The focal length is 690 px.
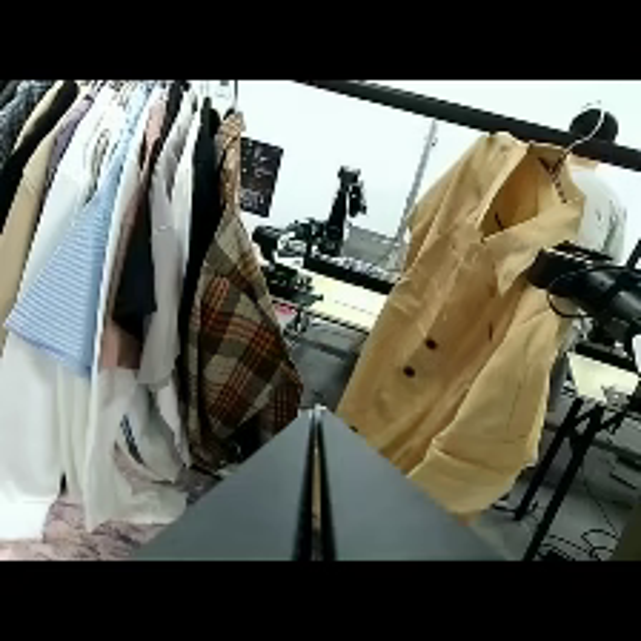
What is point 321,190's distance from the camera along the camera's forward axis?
365.0cm

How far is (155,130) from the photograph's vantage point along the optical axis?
3.066ft

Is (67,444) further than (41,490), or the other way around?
(67,444)

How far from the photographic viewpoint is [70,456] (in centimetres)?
93.9

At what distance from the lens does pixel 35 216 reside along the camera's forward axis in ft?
2.93

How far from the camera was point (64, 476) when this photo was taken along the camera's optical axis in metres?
0.96

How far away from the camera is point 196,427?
105.5cm

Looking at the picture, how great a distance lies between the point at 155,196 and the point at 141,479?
439mm

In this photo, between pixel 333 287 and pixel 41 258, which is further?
pixel 333 287

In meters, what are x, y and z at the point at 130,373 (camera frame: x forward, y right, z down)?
(0.940, -0.231, 0.057)

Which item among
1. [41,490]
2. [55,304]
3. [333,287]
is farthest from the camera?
[333,287]

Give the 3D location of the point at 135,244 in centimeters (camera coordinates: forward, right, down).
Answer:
(88.0, -20.9, -11.1)

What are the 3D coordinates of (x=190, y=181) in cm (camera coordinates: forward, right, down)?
(91.9, -14.5, -20.0)

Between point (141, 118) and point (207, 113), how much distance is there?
135mm

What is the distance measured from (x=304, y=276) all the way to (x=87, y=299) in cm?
170.0

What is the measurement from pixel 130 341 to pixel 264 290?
0.20m

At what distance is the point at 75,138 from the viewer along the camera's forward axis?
35.54 inches

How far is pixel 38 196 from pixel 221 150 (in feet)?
0.89

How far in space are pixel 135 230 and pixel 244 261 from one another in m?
0.15

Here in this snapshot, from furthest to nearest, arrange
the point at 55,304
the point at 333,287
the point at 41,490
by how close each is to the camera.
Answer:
the point at 333,287, the point at 55,304, the point at 41,490

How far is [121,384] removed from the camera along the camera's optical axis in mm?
935

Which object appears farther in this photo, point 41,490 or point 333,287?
point 333,287

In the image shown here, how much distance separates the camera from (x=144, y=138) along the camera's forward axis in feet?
2.99
